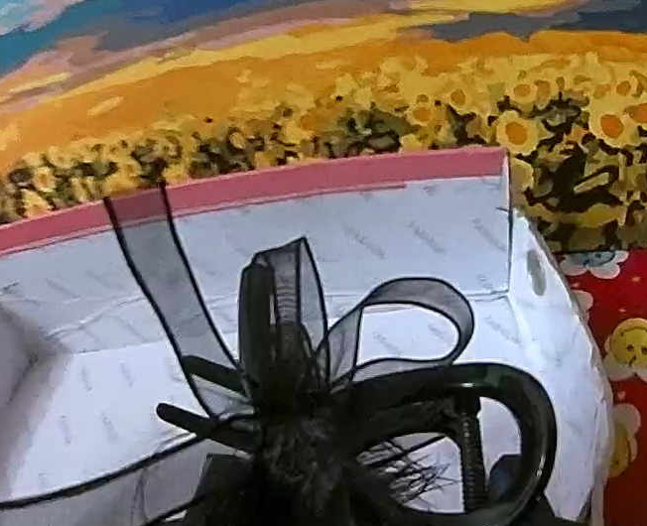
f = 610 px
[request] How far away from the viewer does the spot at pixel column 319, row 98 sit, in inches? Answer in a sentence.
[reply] From the viewpoint of this photo, the spot at pixel column 319, row 98 is 11.5 in away.
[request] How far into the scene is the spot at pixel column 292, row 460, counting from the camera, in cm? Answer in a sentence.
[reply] Measured from the camera, the spot at pixel column 292, row 460 is 9.8 cm away.
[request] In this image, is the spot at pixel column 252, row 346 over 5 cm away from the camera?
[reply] Yes
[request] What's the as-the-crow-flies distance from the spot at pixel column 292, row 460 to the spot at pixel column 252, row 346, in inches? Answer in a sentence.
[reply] The actual distance between the spot at pixel column 292, row 460 and the spot at pixel column 252, row 346 is close to 1.1 in.
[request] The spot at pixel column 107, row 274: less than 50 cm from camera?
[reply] Yes
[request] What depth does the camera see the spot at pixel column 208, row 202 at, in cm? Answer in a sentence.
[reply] The spot at pixel column 208, row 202 lies at roughly 26.1 cm from the camera.
